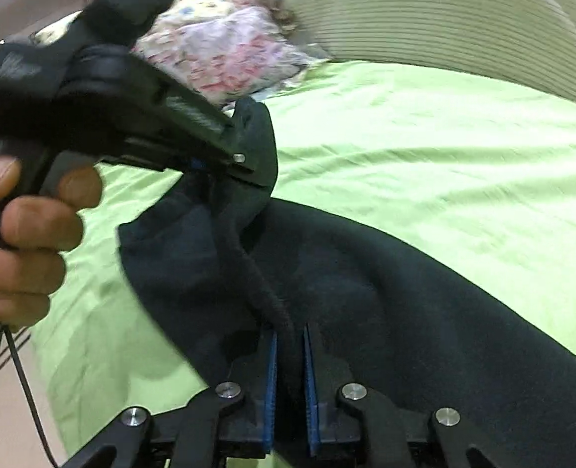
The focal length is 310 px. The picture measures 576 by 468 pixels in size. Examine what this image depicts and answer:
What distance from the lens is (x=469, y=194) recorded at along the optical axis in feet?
0.829

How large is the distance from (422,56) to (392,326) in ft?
1.804

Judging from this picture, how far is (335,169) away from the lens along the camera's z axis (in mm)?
330

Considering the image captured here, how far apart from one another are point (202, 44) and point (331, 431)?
667 millimetres

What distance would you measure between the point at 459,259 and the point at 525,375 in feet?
0.394

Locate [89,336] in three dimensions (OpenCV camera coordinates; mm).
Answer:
(-192, 96, 239)

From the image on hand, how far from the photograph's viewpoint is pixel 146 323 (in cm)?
23.6

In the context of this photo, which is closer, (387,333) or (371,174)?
(387,333)

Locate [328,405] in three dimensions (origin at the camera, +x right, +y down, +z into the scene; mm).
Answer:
(11, 45, 71)

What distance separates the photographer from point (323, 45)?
61.0 cm

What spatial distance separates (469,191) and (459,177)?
0.022m

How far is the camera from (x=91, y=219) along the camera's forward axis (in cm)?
39.6

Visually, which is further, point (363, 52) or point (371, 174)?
point (363, 52)

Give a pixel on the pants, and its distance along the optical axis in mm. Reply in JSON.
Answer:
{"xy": [415, 313], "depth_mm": 139}

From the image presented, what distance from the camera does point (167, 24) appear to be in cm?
50.9

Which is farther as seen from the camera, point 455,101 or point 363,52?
point 363,52

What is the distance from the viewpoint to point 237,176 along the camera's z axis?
151 mm

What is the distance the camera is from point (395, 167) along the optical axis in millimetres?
307
